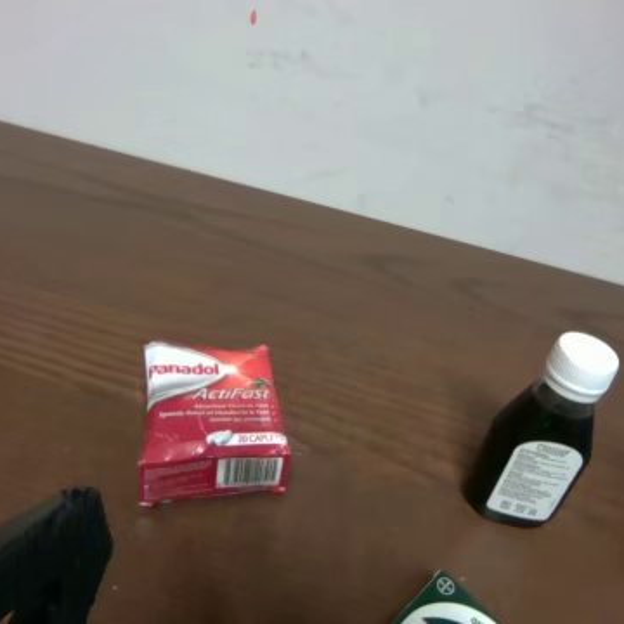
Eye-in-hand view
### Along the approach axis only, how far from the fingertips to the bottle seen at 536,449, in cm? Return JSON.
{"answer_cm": 14.8}

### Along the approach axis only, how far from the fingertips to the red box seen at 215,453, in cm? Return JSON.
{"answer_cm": 13.8}

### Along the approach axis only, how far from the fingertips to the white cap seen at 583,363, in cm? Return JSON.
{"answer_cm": 14.9}

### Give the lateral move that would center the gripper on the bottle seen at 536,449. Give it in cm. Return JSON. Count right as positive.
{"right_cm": 8.6}

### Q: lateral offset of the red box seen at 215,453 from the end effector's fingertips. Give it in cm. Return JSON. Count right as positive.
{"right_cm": -6.8}

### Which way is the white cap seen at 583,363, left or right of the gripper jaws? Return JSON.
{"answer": "right"}

